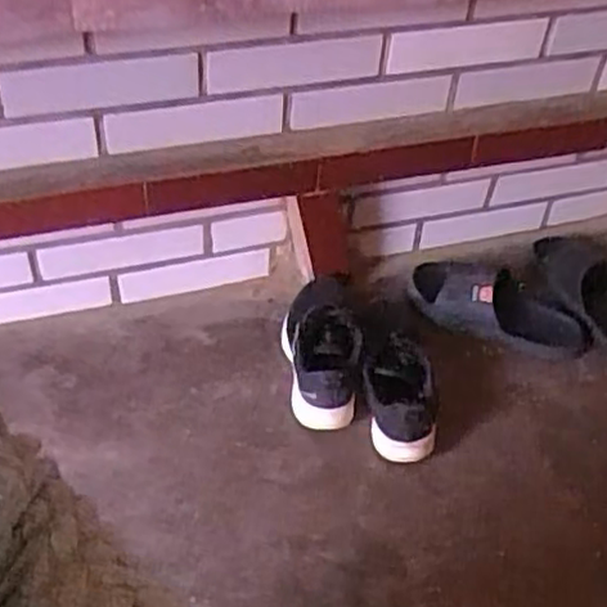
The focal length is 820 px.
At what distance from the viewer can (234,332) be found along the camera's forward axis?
118.2 cm

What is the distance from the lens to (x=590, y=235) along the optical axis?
58.07 inches

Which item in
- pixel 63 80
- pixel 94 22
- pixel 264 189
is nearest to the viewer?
pixel 94 22

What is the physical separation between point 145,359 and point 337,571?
0.409m

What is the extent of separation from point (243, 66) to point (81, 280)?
1.253 ft

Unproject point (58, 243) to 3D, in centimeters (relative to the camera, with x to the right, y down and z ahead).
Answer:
(-32.7, -7.9, 109.8)

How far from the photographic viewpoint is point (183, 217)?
3.702ft

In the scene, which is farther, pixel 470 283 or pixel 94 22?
pixel 470 283

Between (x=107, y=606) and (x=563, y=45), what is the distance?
3.492ft

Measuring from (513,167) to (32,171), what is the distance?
720 mm

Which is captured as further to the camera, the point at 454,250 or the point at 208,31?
the point at 454,250

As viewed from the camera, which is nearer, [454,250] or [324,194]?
[324,194]

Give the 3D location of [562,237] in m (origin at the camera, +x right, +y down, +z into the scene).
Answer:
(0.458, -0.116, 1.458)

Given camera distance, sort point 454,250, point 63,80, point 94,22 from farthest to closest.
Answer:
point 454,250, point 63,80, point 94,22

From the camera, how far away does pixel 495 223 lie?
1382 mm

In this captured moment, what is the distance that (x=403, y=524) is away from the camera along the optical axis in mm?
1019

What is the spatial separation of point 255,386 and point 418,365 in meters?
0.228

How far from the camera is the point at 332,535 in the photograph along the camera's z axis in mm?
1008

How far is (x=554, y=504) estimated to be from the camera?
1049 millimetres

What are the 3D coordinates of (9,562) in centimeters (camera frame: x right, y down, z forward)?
(-13.4, 11.8, 36.7)

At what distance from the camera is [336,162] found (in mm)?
1140

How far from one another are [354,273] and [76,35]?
564 millimetres

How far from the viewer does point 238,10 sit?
2.948ft
